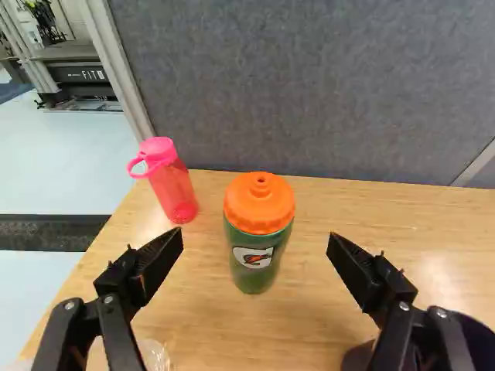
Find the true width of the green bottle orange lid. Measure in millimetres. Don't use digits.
Sixty-five millimetres.

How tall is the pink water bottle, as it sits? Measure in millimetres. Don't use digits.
One hundred seventy-two millimetres.

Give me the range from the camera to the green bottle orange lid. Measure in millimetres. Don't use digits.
One hundred sixty-one millimetres.

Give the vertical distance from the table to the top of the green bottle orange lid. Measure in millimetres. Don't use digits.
Two hundred fourteen millimetres.

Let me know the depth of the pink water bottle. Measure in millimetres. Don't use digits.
Two hundred ninety-nine millimetres.

